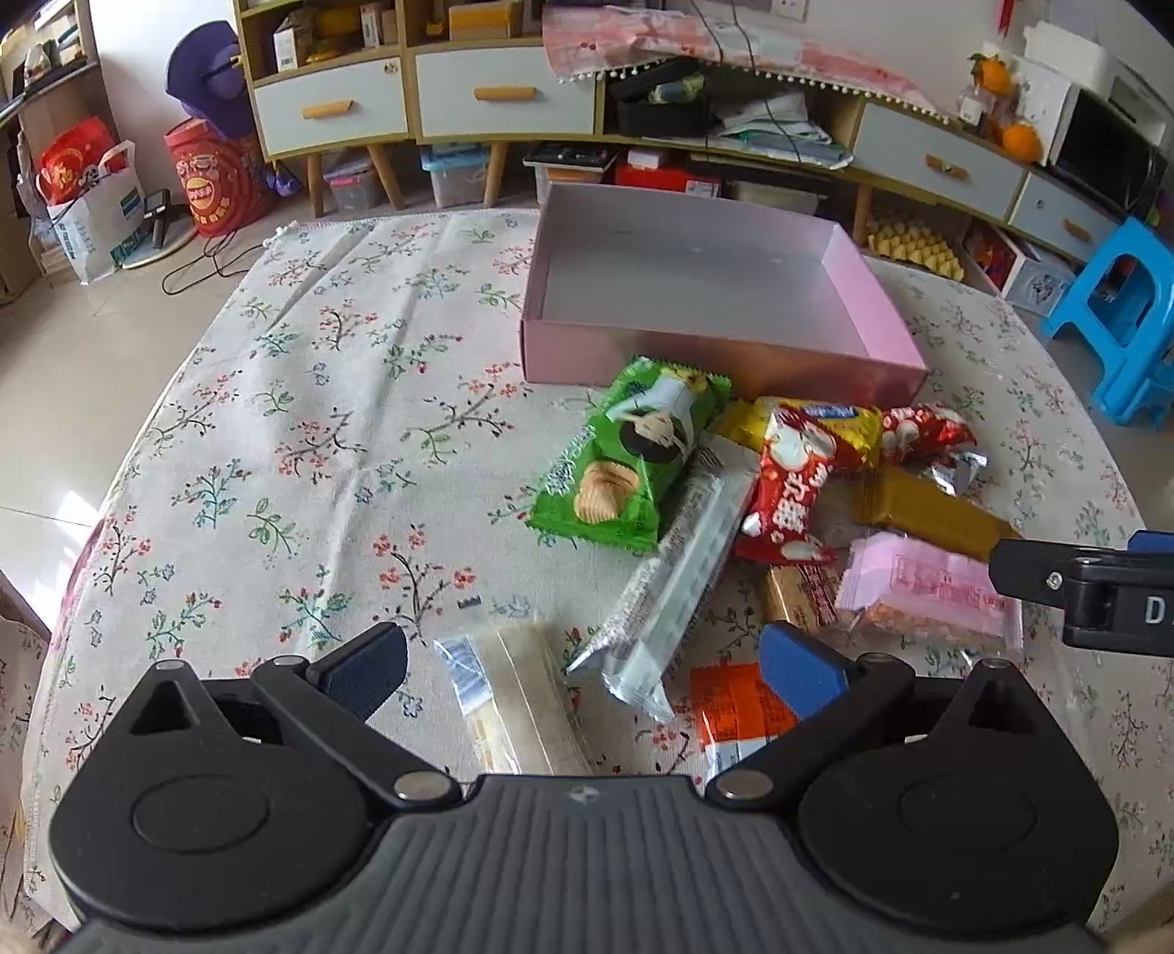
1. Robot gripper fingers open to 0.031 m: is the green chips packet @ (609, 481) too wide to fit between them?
yes
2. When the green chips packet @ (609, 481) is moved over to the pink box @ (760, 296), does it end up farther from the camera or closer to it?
farther
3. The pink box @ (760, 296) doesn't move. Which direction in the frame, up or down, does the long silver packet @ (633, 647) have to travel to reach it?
up
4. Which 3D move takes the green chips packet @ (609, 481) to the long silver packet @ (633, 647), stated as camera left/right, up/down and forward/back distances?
right by 0.008 m, down by 0.064 m and back by 0.033 m
